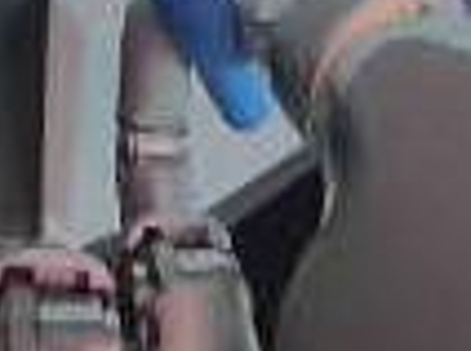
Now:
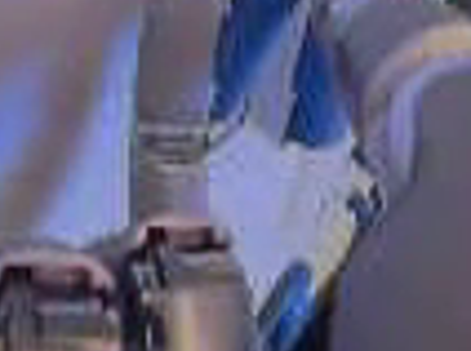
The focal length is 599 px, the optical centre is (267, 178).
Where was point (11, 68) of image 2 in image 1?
out of view
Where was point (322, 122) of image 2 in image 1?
out of view
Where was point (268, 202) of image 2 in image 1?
out of view
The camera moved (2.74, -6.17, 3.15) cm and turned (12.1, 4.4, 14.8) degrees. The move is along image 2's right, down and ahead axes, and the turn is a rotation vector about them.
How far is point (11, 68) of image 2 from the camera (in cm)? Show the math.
Match in image 1: out of view, so can't triangulate
Depth ≈ 10.8 cm
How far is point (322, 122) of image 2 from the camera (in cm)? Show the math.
Match in image 1: out of view, so can't triangulate
Depth ≈ 18.5 cm
